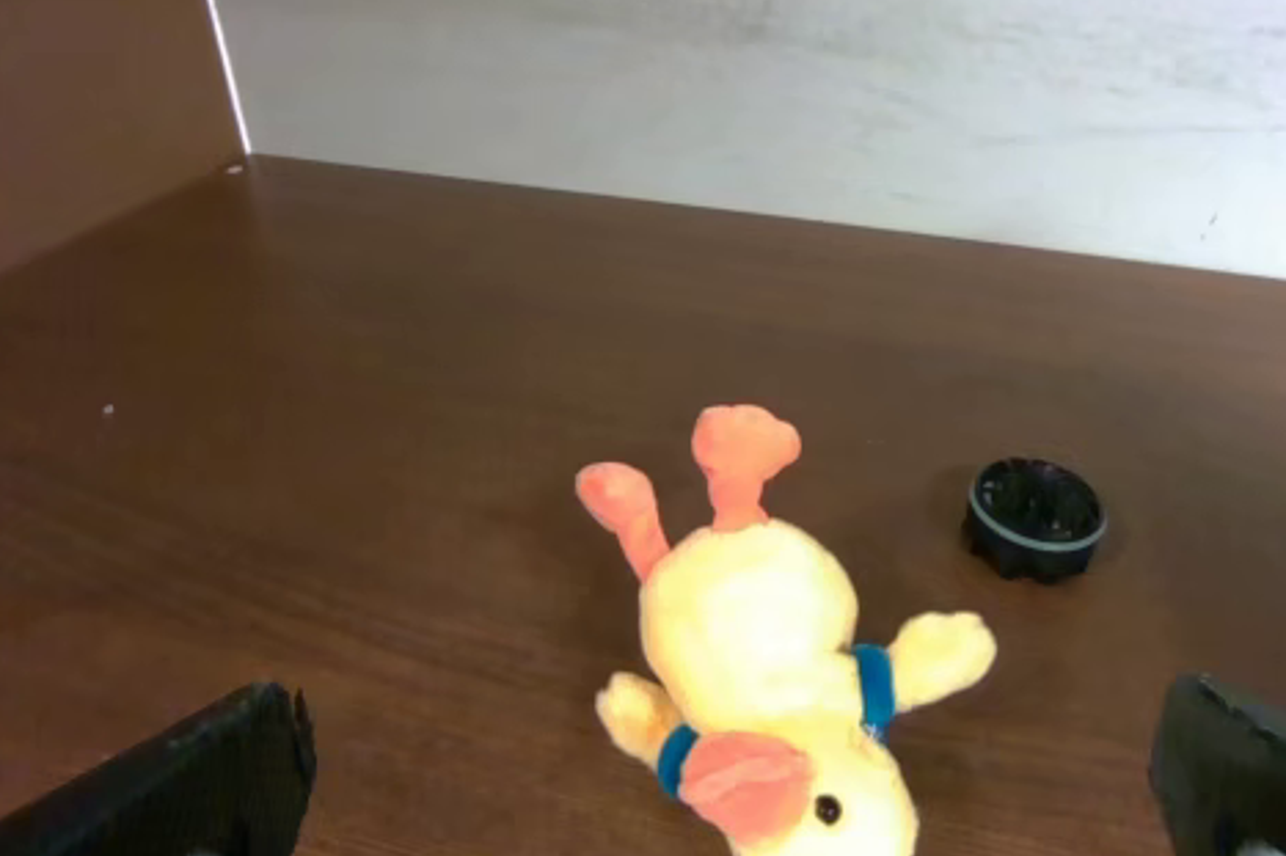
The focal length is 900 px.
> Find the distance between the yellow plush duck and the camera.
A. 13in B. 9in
B. 9in
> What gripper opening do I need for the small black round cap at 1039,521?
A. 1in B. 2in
B. 2in
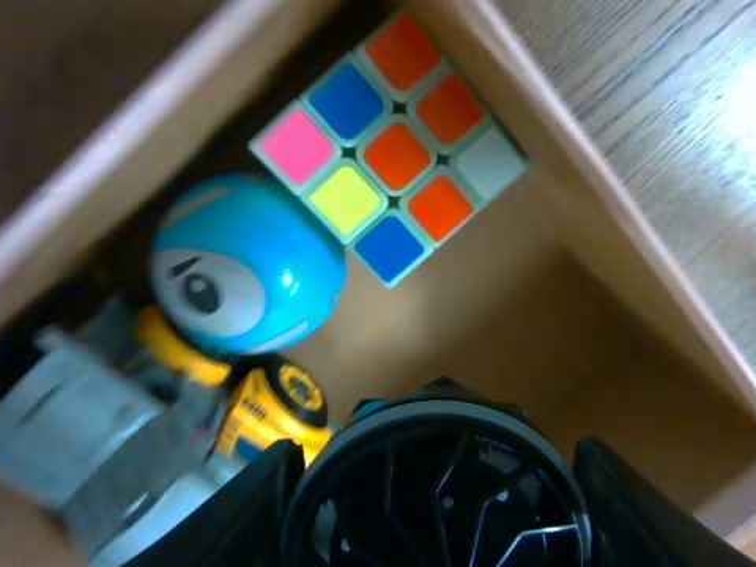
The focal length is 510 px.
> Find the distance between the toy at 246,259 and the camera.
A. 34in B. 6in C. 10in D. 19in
B. 6in
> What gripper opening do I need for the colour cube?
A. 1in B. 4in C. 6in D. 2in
D. 2in
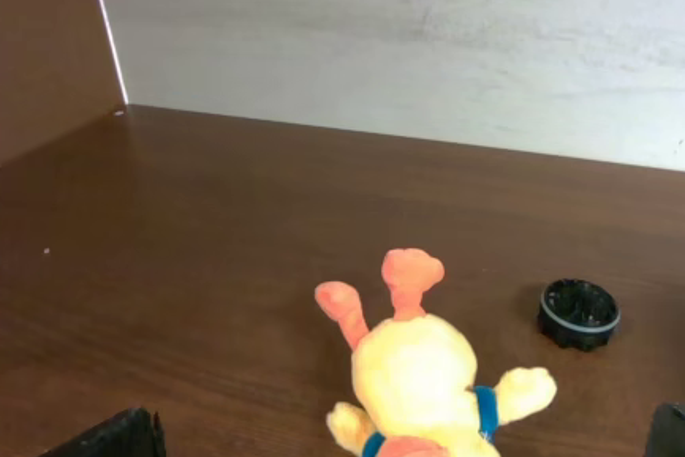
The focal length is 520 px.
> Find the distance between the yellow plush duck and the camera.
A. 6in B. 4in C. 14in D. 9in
D. 9in
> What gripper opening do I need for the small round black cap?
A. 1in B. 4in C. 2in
C. 2in
